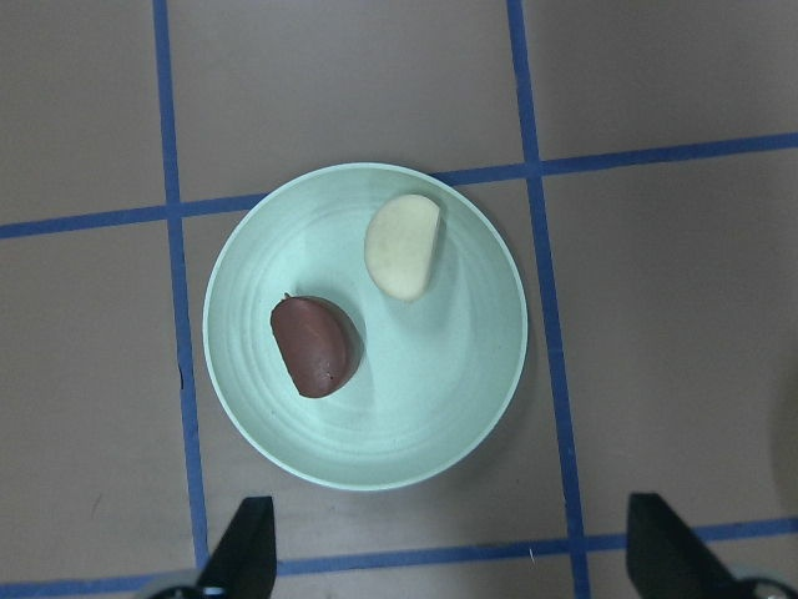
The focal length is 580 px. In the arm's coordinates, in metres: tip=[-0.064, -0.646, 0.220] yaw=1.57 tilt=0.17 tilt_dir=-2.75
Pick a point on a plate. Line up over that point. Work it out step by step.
Plate: at (433, 383)
Going straight down, the gripper lands at: (444, 409)
Gap right in the image ≈ -0.007 m
Gap up in the image ≈ 0.016 m
Image right, in the arm's axes = (cos(yaw), sin(yaw)) = (cos(1.57), sin(1.57)) = (0.001, 1.000)
Image up, in the arm's axes = (-sin(yaw), cos(yaw)) = (-1.000, 0.001)
Move = gap right × image right + gap up × image up = -0.007 × (0.001, 1.000) + 0.016 × (-1.000, 0.001) = (-0.016, -0.007) m
New position = tip + move = (-0.064, -0.646) + (-0.016, -0.007) = (-0.080, -0.653) m
Distance to move = √((-0.016)² + (-0.007)²) = 0.017 m
Lined up to begin with (within 0.02 m)? 0.017 < 0.02, so yes
